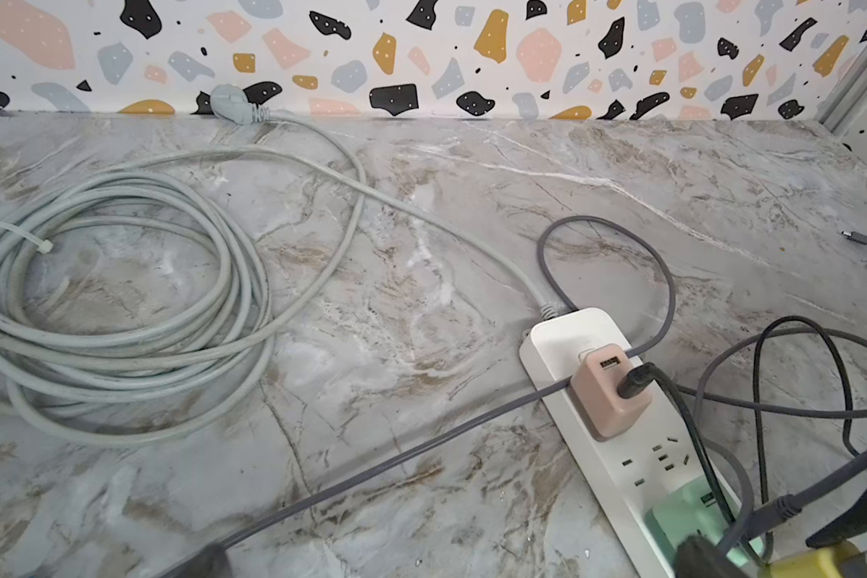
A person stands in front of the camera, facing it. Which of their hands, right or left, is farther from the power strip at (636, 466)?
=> right
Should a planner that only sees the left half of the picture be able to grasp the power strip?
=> no
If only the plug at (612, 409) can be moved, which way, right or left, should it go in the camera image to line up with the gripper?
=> left
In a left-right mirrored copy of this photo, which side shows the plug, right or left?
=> left
